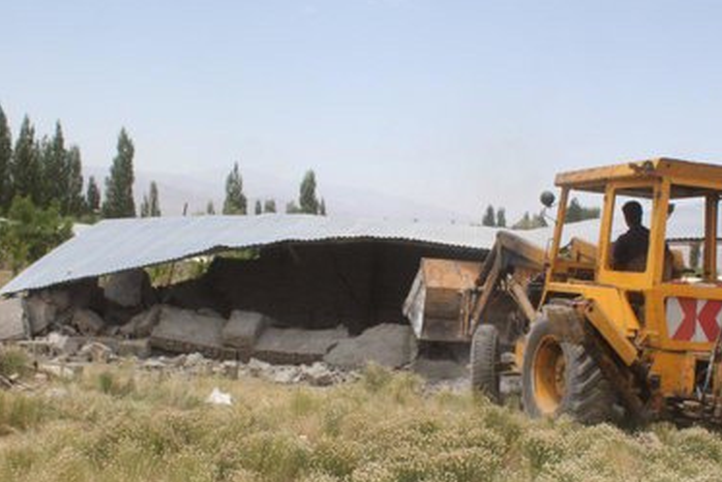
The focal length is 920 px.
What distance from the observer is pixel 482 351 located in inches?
427

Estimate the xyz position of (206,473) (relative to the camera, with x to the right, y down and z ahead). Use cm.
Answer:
(-107, 161, 630)

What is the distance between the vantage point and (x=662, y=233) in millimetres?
7922

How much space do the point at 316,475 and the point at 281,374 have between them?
7716 mm

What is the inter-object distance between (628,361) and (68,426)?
483cm

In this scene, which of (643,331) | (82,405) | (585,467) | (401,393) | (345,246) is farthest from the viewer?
(345,246)

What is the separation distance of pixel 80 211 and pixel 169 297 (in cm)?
4329

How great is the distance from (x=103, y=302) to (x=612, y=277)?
12.3m

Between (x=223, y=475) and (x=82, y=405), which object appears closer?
(x=223, y=475)

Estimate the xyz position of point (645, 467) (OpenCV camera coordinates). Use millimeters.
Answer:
(2109, 1679, 6730)

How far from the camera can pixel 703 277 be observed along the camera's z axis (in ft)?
29.0

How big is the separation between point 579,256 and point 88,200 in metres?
63.1

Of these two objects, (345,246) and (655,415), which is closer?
(655,415)

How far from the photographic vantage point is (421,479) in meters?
6.53

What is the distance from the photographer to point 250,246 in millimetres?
14869

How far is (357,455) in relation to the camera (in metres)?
6.97

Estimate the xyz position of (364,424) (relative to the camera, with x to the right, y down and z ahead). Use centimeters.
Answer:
(4, 171, 849)

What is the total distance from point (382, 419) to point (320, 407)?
1140 millimetres

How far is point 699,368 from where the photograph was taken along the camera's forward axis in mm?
7745

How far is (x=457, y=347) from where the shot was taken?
15.3 meters

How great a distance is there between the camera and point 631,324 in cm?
792

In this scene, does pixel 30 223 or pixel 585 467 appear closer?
pixel 585 467

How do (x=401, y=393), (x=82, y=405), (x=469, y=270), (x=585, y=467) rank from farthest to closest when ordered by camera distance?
(x=469, y=270)
(x=401, y=393)
(x=82, y=405)
(x=585, y=467)
